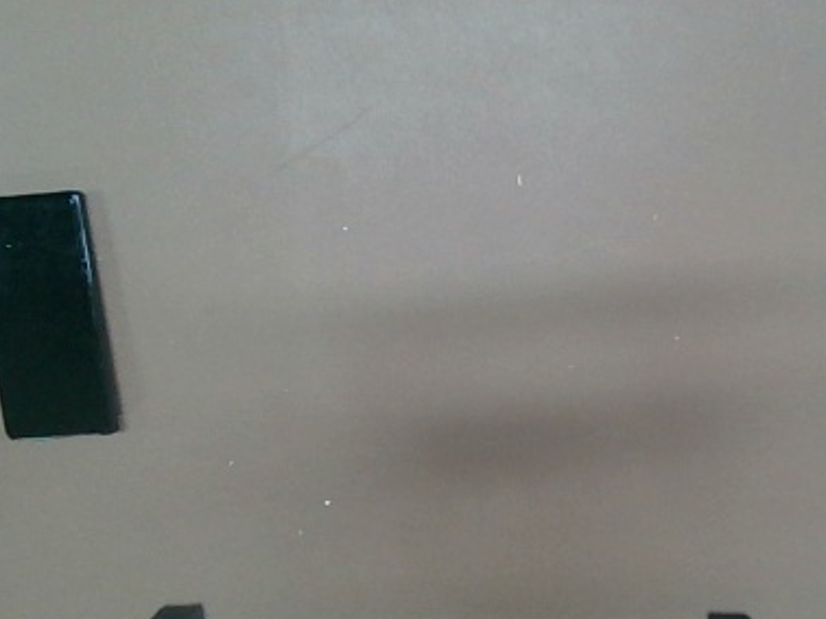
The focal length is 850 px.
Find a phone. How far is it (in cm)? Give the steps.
Position in the image: (31, 248)
Opposite edges: (23, 196), (62, 433)
Size in the image = √((62 − 23)² + (433 − 196)²) = 240 px
Physical size ≈ 15.6 cm
Depth = focal length × physical size ÷ size in the image = 850 × 15.6 ÷ 240 = 55.2 cm
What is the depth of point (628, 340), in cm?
55.8
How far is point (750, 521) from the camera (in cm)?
58.5
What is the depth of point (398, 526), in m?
0.580
